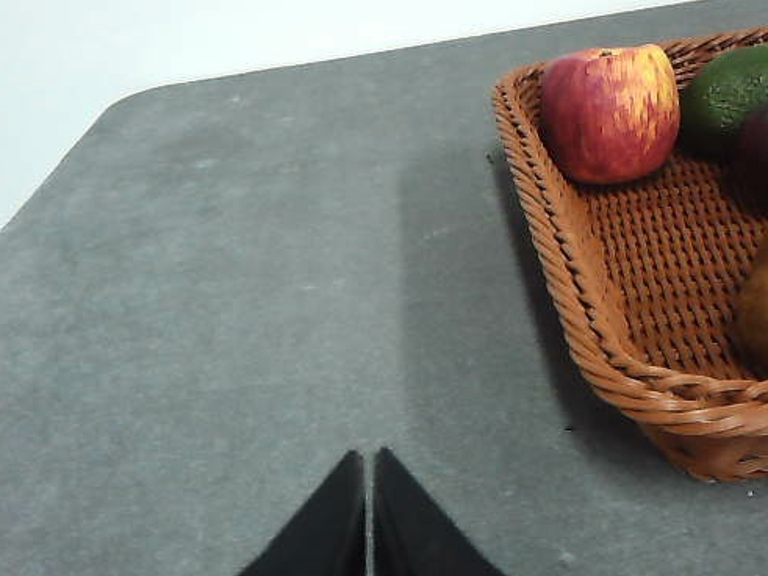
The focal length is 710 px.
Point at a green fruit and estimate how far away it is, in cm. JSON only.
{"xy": [750, 75], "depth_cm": 36.4}
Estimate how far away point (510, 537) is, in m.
0.236
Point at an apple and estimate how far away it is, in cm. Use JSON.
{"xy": [610, 99], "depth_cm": 35.2}
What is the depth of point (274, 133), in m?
0.570
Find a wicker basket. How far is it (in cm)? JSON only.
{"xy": [645, 259], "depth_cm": 33.2}
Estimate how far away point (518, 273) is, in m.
0.357
